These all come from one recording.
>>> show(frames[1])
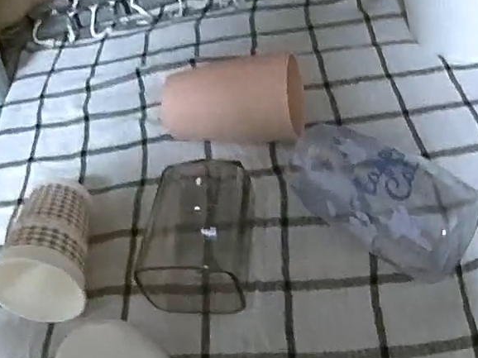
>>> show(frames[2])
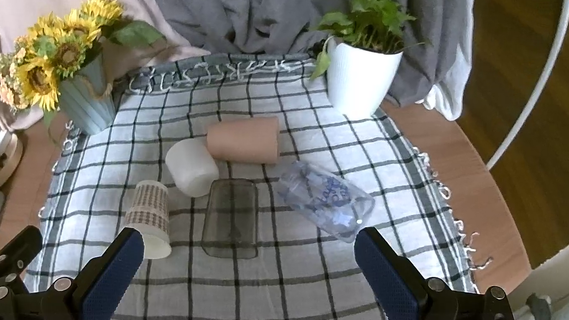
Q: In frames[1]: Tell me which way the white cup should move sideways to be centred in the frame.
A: Right.
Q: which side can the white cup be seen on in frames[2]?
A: Left.
